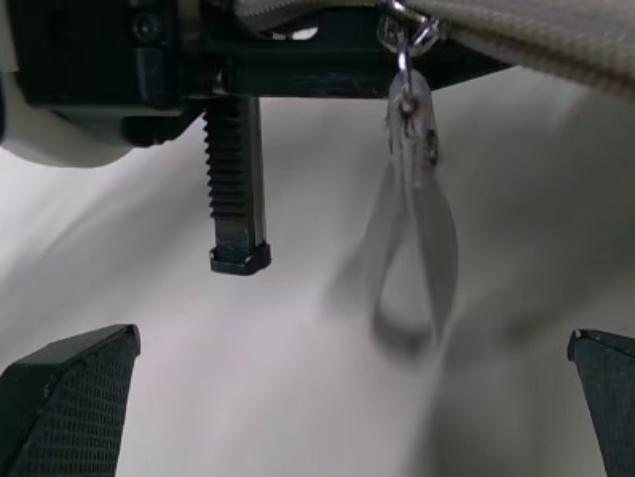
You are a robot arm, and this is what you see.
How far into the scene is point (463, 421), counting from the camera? ~5.0 in.
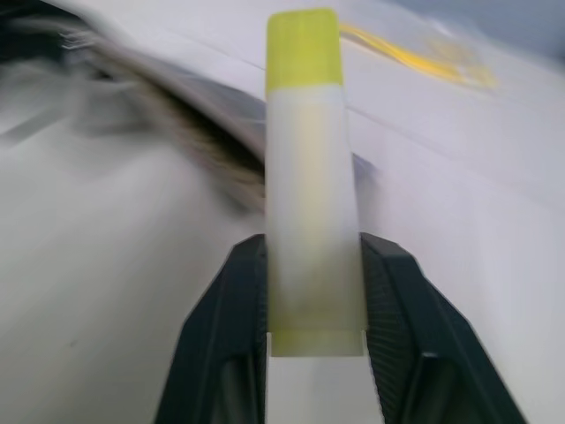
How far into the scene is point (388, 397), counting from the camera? ~2.7 in.
